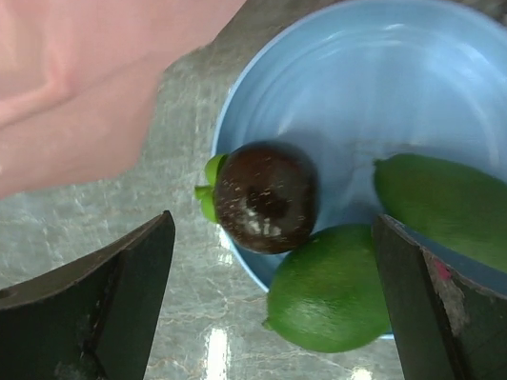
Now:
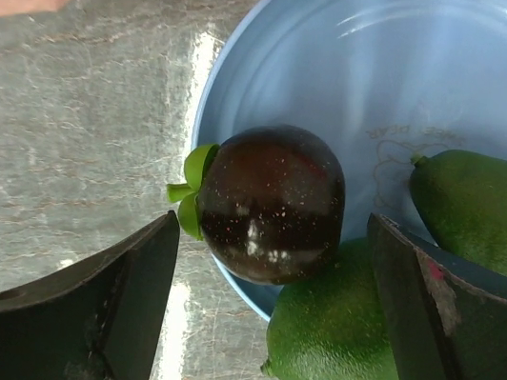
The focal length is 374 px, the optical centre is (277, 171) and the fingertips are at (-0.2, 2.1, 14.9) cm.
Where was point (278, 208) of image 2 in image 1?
[268, 194]
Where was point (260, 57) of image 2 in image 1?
[262, 91]
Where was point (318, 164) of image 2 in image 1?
[294, 162]
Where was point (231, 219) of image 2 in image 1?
[235, 203]
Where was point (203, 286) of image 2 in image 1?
[224, 276]
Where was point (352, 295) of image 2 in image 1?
[328, 259]
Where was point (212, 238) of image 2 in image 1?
[222, 219]
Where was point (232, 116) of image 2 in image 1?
[242, 135]
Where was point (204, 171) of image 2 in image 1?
[217, 172]
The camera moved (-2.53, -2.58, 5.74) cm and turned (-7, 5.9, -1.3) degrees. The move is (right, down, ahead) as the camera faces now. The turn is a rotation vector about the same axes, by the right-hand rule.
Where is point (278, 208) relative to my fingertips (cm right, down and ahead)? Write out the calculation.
Same point in image 1: (268, 194)
Lens distortion: small
Without the rotation = (268, 194) rotated by (7, -5.9, 1.3) degrees = (229, 148)
Disparity in y = 148 - 208 = -60 px
Pixels from centre = 148 - 171 = -23 px
Depth = (focal length * move down - pixels from centre * move ahead) / disparity = (374 * (-2.58) - (-23) * 5.74) / (-60) = (-964.92 - (-132.02)) / (-60) = -832.9 / (-60) = 13.9 cm
Right of the camera = (x - centre x) * depth / focal length = (278 - 277) * 13.9 / 374 = 0.0 cm
Down from the camera = (y - centre y) * depth / focal length = (208 - 171) * 13.9 / 374 = 1.4 cm
Offset = (right, down, depth) - fingertips = (0.0, 1.4, 13.9) - (-0.2, 2.1, 14.9) = (0.2, -0.7, -1.0) cm
If I closed now, would that point be between the fingertips? maybe
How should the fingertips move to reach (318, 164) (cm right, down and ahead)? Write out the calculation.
Same point in image 1: (294, 162)
Lens distortion: small
Without the rotation = (294, 162) rotated by (7, -5.9, 1.3) degrees = (256, 116)
Disparity in x = 256 - 318 = -62 px
Pixels from centre = 256 - 277 = -21 px
Depth = (focal length * move right - pixels from centre * move ahead) / disparity = (374 * (-2.53) - (-21) * 5.74) / (-62) = (-946.22 - (-120.54)) / (-62) = -825.68 / (-62) = 13.3 cm
Right of the camera = (x - centre x) * depth / focal length = (318 - 277) * 13.3 / 374 = 1.5 cm
Down from the camera = (y - centre y) * depth / focal length = (164 - 171) * 13.3 / 374 = -0.2 cm
Offset = (right, down, depth) - fingertips = (1.5, -0.2, 13.3) - (-0.2, 2.1, 14.9) = (1.7, -2.3, -1.6) cm
If I closed now, would that point be between the fingertips? no
